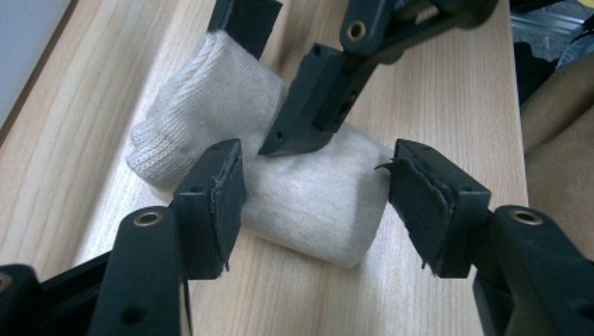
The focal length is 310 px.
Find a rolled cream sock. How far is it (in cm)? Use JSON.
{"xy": [308, 200], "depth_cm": 10.0}
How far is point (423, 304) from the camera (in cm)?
11.5
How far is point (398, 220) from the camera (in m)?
0.12
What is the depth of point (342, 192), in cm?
10.2
